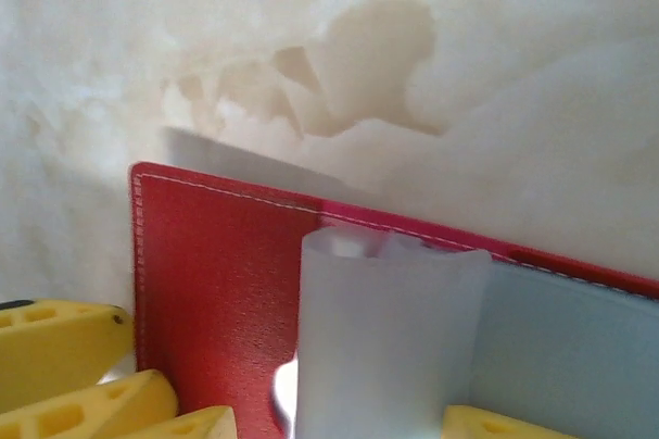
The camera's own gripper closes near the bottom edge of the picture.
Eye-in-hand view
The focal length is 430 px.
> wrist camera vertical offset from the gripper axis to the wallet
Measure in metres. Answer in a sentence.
In the gripper frame, the vertical correction needed to align with the wallet is 0.023 metres up.
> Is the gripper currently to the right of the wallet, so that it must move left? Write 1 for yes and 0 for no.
0
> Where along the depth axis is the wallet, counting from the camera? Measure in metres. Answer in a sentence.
Seen from the camera, the wallet lies at a depth of 0.081 metres.
